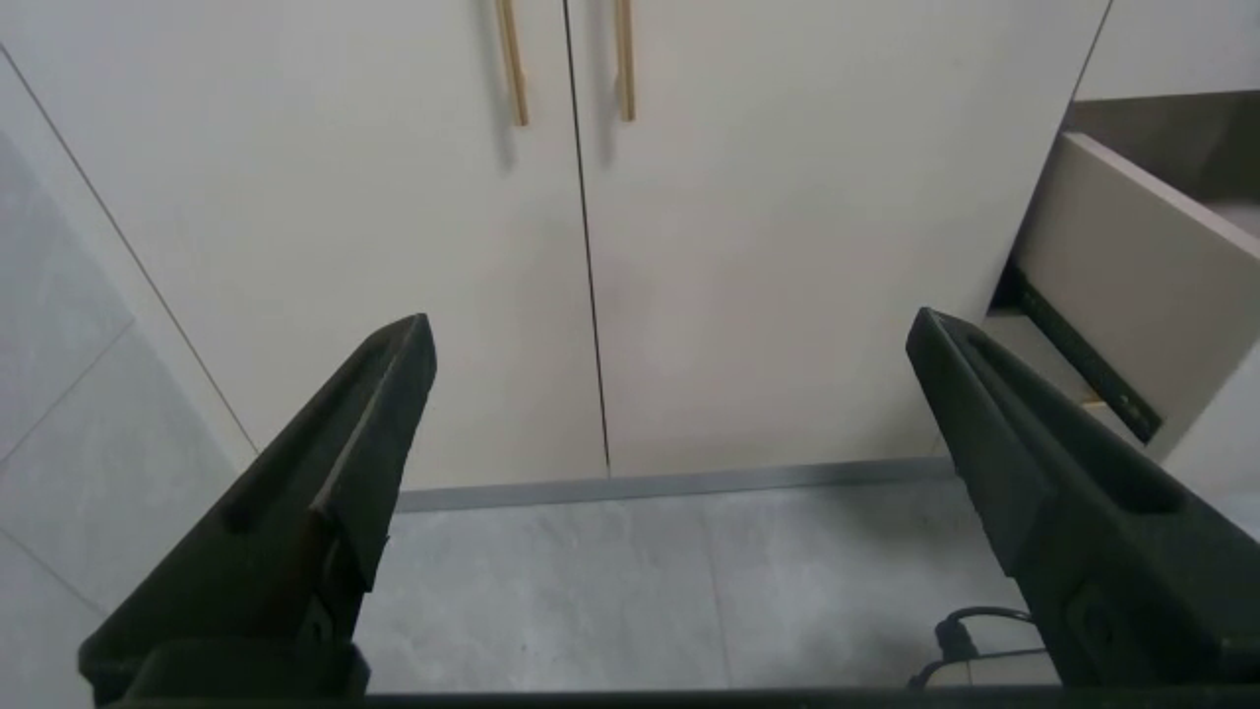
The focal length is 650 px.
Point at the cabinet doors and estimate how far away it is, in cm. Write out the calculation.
Position in the image: (790, 235)
Endpoints: (591, 237), (1012, 237)
Apparent span = 1012 - 591 = 421 px
Real span ≈ 40.5 cm
Distance from the camera = focal length * real span / apparent span = 650 * 40.5 / 421 = 62.5 cm
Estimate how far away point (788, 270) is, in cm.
62.8
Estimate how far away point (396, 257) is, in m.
0.594
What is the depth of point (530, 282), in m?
0.621
